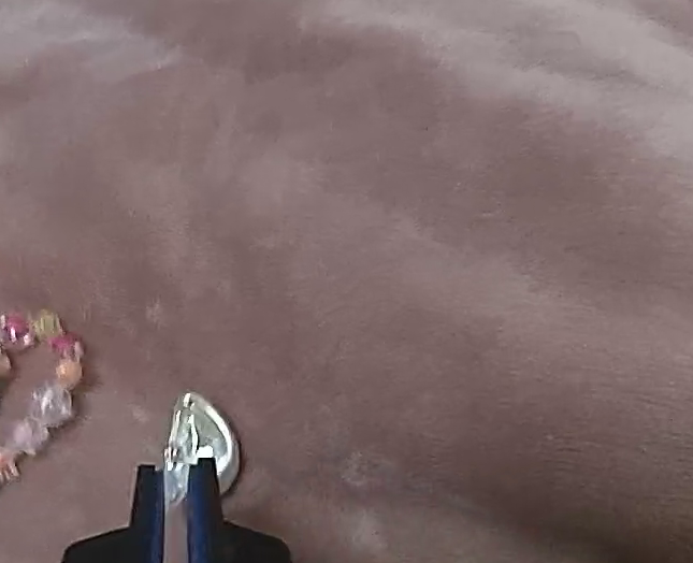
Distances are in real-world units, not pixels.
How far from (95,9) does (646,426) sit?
255 millimetres

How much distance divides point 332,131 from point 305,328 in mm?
51

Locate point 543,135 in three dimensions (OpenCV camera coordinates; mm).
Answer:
(45, -32, 140)

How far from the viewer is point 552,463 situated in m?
0.117

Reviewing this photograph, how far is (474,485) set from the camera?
0.405 ft

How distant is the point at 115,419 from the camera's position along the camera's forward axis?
0.157m

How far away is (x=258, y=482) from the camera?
0.139 metres

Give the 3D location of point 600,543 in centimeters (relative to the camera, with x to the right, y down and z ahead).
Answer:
(5.0, 4.6, 11.0)

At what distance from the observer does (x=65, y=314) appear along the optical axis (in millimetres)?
174

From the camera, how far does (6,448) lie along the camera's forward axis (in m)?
0.154

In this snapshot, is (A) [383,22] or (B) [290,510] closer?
(B) [290,510]

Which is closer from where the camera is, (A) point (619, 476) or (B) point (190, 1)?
(A) point (619, 476)

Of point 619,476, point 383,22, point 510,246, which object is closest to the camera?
point 619,476

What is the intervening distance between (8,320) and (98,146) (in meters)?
0.063

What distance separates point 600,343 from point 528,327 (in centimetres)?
1.5

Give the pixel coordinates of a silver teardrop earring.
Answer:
(204, 443)

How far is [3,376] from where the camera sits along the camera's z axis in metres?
0.171

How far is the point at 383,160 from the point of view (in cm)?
15.4
